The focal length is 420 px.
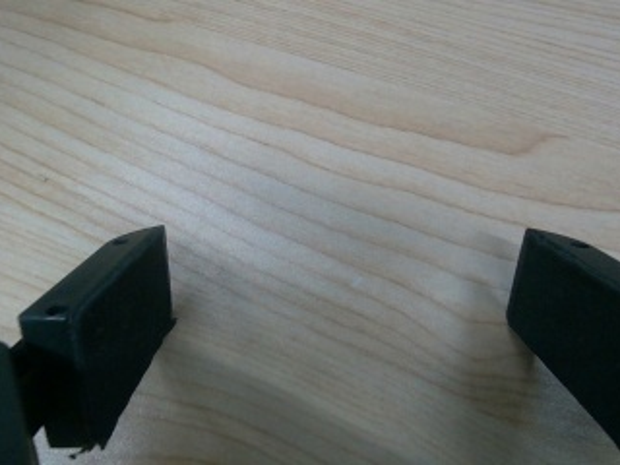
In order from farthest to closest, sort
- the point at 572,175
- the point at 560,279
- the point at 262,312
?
the point at 572,175, the point at 262,312, the point at 560,279

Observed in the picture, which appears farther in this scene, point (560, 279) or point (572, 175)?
point (572, 175)

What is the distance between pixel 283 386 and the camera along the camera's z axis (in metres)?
0.093

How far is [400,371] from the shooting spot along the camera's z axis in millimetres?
95

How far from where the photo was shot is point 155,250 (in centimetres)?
8.3

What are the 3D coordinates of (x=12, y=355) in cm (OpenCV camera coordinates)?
(-4.3, 1.8, 5.9)

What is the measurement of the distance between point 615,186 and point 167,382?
0.129m

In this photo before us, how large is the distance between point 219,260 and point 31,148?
0.070 m

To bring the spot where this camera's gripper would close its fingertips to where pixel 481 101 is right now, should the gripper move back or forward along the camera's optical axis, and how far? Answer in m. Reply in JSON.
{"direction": "forward", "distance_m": 0.021}

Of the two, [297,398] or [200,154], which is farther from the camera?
[200,154]

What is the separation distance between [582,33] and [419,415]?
0.142m

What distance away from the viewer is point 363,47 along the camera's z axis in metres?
0.144

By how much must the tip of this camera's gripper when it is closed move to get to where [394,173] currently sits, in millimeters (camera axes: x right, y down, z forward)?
(18, -25, 7)

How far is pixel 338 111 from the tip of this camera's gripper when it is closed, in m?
0.049

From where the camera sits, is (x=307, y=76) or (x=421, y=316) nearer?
(x=421, y=316)

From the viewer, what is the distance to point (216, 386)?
0.304 ft

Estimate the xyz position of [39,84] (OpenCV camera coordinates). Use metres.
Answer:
(-0.088, -0.048, 0.134)

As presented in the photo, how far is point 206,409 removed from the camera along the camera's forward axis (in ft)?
0.296

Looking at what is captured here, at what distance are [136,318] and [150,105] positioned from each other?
80 millimetres

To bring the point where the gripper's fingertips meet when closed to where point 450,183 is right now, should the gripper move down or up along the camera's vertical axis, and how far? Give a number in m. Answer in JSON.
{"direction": "up", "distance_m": 0.022}

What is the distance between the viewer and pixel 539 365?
3.80 inches

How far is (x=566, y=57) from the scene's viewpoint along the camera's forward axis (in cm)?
14.3

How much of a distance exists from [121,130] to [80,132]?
0.041 ft

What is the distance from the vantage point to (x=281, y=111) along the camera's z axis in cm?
13.0

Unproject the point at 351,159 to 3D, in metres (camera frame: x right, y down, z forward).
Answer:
(0.012, -0.021, 0.122)

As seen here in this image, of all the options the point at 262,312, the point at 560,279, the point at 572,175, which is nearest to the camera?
the point at 560,279

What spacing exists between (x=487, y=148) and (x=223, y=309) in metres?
0.088
